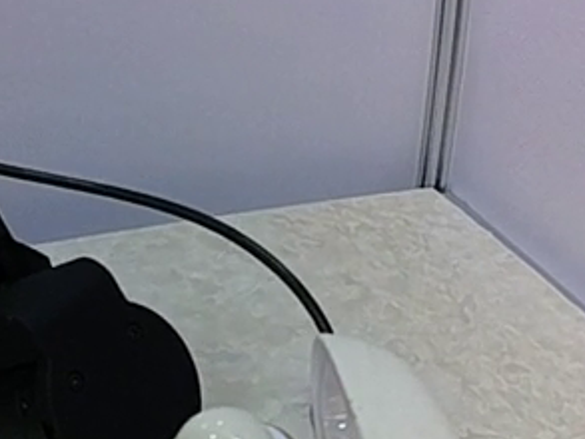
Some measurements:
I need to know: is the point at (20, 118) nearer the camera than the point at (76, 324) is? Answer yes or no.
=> no
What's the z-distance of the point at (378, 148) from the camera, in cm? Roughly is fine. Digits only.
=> 87
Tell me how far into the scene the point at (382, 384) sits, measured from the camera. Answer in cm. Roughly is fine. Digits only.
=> 8
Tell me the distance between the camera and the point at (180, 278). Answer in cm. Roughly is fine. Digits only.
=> 64
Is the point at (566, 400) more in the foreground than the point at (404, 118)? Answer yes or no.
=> yes
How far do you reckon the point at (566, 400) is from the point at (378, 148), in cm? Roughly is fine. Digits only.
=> 45
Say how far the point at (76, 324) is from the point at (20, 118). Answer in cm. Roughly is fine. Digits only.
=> 57
